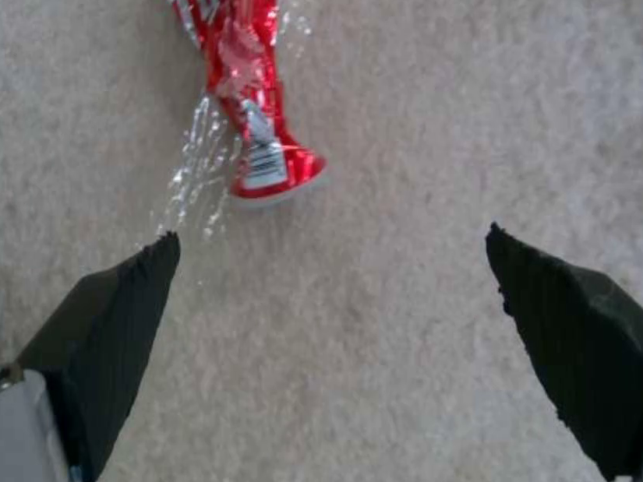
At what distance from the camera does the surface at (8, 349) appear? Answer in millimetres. I'd say 200 mm.
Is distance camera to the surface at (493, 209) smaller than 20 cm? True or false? False.
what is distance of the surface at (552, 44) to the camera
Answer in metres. The surface at (552, 44) sits about 0.248 m away.
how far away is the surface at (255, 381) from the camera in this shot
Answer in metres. Estimated at 0.224 m.
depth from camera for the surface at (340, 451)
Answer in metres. It's about 0.234 m away.
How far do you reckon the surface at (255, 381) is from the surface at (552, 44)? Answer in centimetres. The distance is about 24.4 cm.
